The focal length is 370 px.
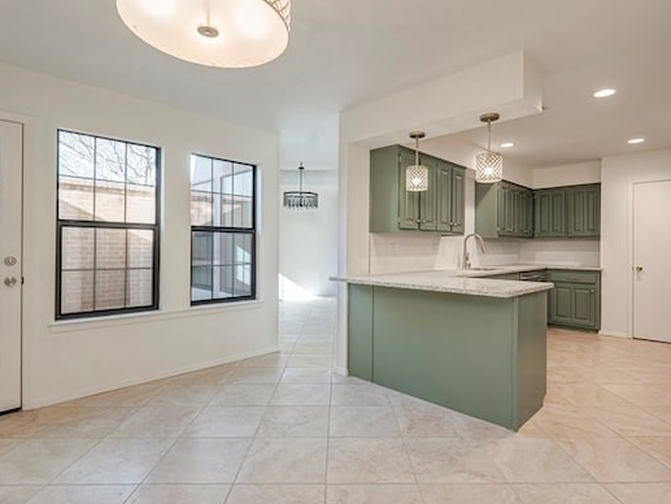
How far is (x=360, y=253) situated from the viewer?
3.73 metres

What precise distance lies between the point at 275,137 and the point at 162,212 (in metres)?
1.57

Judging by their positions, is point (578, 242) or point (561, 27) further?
point (578, 242)

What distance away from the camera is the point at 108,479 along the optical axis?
6.57 feet

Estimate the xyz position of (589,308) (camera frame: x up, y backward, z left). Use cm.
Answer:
(-82, -531, -372)

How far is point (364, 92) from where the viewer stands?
3147 millimetres

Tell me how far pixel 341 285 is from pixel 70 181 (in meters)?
2.49

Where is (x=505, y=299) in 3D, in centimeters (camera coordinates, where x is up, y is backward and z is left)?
(-32, -251, -116)

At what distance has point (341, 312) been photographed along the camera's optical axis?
3.70 metres

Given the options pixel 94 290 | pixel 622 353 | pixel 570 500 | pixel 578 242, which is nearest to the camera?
pixel 570 500

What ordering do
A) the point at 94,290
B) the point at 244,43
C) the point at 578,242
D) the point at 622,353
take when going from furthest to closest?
1. the point at 578,242
2. the point at 622,353
3. the point at 94,290
4. the point at 244,43

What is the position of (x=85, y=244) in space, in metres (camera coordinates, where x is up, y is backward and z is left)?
(0.06, -3.24, 2.12)

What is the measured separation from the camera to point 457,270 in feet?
15.2

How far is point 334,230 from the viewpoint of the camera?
358 inches

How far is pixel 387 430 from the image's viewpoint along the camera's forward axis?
2491mm

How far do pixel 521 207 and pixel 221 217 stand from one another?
4541mm

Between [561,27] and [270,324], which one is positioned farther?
[270,324]

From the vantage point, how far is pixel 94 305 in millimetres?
3306

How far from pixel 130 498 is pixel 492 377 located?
7.31ft

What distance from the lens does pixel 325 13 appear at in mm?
2059

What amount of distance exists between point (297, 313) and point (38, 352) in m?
4.40

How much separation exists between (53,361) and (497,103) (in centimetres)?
385
